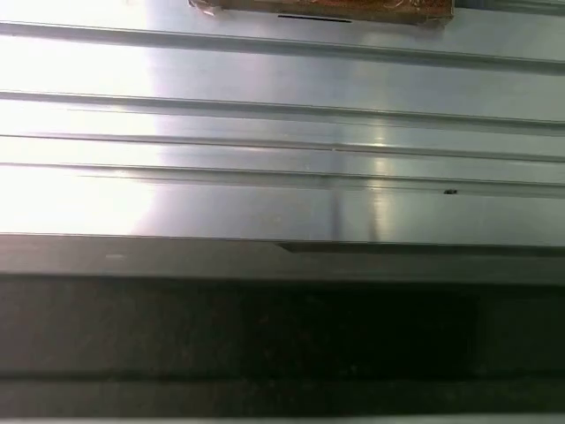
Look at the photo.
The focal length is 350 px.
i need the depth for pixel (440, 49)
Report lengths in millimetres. 217mm
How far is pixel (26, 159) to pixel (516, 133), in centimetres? 30.0cm
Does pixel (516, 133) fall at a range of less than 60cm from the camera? yes
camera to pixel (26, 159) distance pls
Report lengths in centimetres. 19.9cm
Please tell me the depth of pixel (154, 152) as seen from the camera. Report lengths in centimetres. 20.5cm
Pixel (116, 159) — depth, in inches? 8.0in
